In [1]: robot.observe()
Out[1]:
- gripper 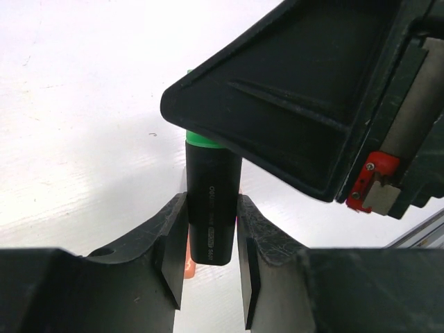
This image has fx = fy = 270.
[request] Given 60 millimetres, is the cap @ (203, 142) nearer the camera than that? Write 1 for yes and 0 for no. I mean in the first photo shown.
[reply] 0
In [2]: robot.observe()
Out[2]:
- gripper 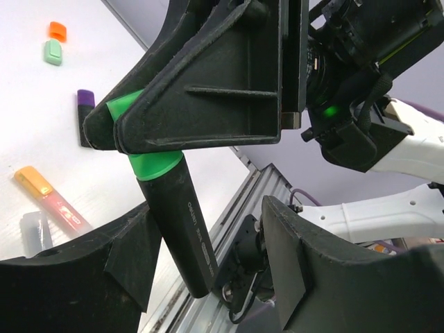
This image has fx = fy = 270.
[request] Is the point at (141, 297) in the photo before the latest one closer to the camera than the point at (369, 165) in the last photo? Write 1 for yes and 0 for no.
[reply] 1
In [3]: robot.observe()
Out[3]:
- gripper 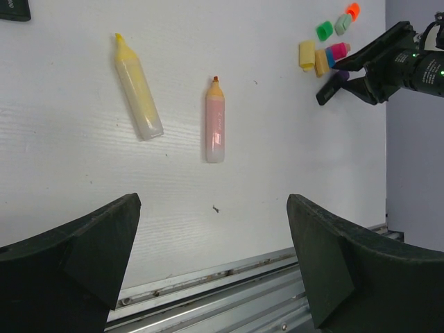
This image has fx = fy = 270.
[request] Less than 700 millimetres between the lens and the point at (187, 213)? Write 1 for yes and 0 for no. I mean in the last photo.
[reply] 1
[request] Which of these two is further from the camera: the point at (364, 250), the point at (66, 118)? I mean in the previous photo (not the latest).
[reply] The point at (66, 118).
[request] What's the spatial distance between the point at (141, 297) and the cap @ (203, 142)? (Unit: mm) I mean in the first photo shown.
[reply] Approximately 71 millimetres.
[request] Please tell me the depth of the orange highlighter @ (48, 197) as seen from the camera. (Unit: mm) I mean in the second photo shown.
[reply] Approximately 333 millimetres.
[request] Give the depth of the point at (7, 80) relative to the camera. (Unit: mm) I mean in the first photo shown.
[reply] Approximately 244 millimetres.
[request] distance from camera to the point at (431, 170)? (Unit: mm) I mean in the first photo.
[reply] Approximately 72 millimetres.
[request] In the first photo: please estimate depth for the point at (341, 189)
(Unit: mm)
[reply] Approximately 87 millimetres.
